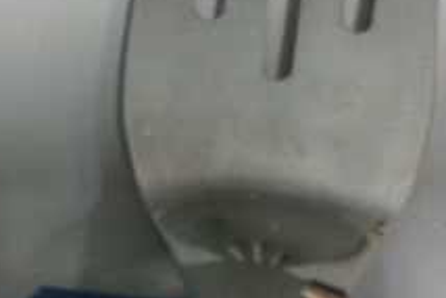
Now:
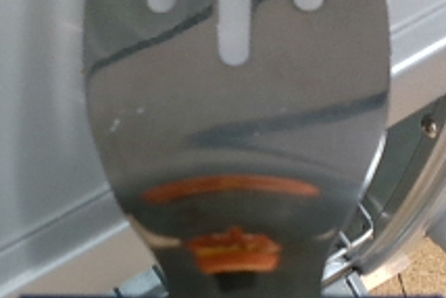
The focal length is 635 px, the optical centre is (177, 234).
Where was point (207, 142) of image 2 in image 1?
moved
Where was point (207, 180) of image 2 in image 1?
moved
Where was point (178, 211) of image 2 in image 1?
moved
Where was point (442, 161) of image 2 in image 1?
out of view
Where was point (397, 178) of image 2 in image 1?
out of view
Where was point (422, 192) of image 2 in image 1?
out of view
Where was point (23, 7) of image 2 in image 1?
out of view
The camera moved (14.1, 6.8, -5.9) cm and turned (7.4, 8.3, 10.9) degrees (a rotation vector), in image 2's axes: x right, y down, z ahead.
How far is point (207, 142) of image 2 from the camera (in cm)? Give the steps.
Same point in image 1: it moved, so can't triangulate
Estimated depth ≈ 9.2 cm
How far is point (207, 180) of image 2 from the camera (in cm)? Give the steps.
Same point in image 1: it moved, so can't triangulate
Estimated depth ≈ 9.3 cm
